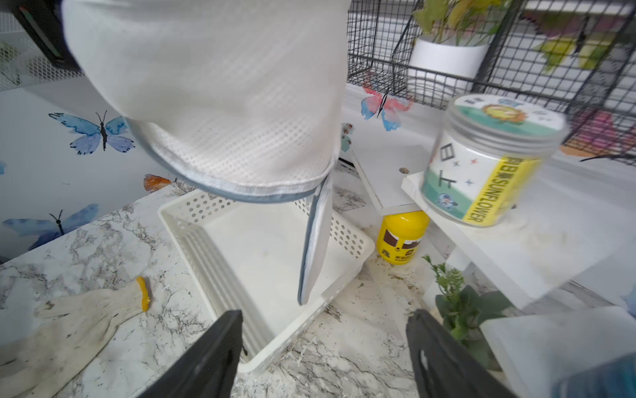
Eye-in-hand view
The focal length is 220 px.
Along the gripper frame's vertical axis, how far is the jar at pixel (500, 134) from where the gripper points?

5.4cm up.

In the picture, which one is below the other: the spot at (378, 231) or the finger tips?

The finger tips.

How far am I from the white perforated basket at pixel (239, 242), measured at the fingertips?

Around 41.1cm.

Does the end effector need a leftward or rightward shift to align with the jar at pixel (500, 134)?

Right.

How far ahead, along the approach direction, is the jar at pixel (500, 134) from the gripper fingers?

Around 10.1cm.

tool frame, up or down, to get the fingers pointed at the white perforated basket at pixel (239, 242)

Down.

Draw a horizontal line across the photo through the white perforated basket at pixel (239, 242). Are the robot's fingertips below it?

Yes.

